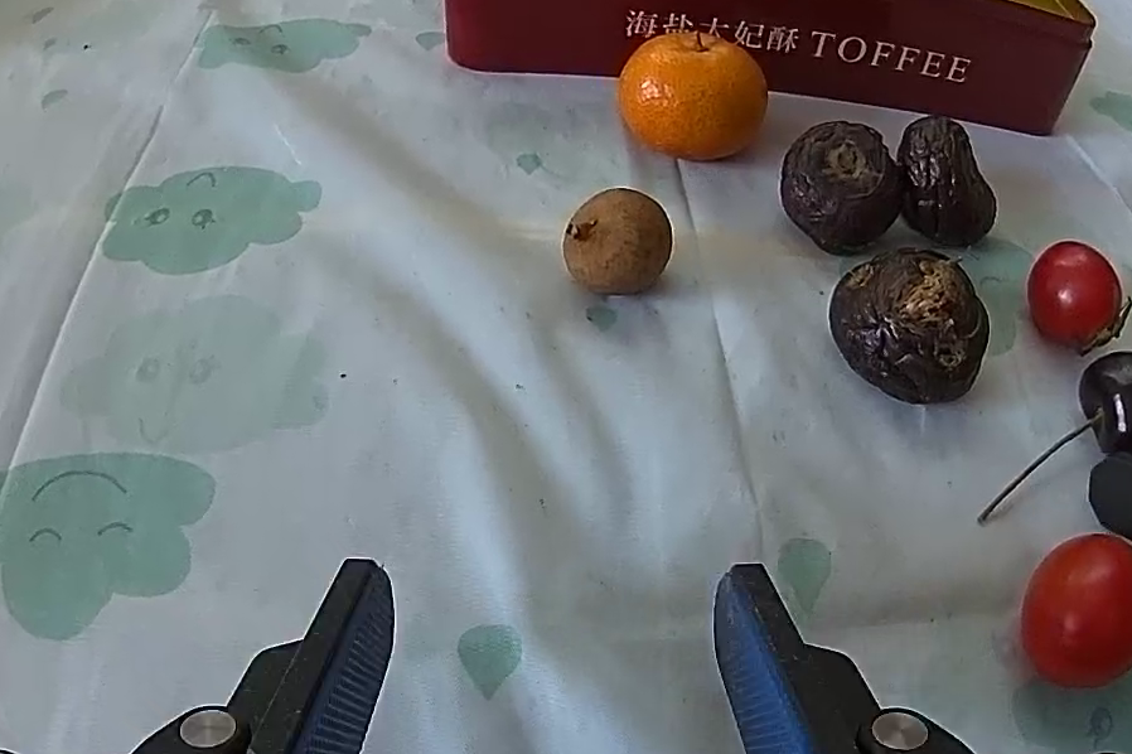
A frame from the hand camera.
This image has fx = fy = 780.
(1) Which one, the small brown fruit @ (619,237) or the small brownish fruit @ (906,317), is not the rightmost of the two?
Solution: the small brown fruit
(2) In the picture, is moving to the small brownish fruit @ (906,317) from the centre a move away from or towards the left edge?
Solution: away from
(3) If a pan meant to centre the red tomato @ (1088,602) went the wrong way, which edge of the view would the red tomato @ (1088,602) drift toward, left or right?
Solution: right
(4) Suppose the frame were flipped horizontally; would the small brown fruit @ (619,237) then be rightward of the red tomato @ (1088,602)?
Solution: yes
